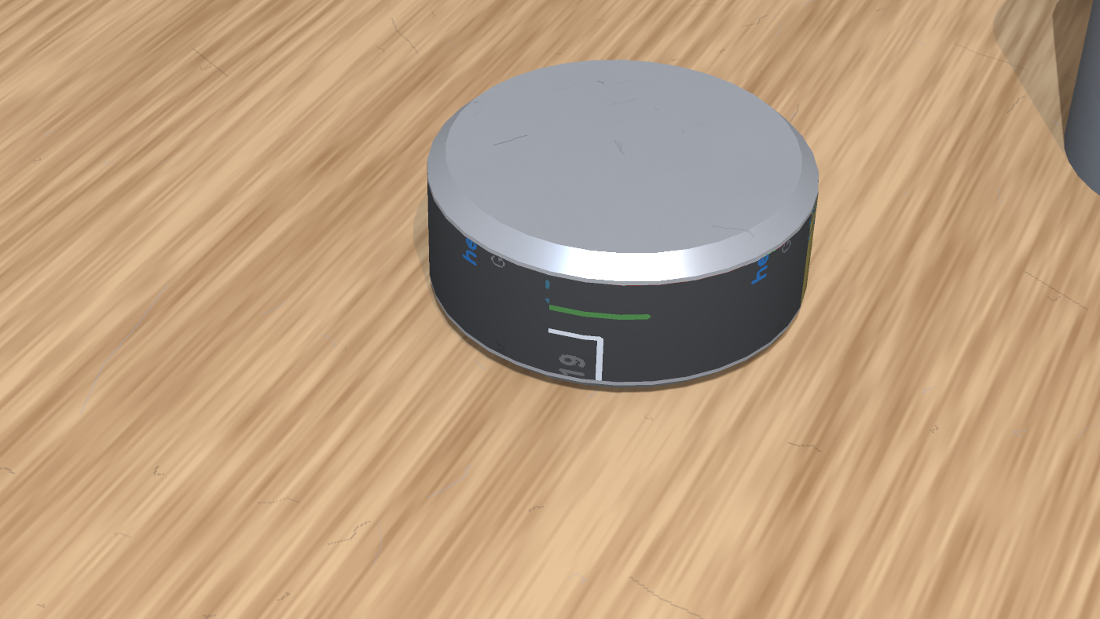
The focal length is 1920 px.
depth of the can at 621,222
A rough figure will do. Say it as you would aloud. Thirty-nine centimetres
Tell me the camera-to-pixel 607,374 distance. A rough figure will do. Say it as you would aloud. Forty centimetres
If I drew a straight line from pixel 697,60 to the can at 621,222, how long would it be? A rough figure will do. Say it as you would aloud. Thirteen centimetres
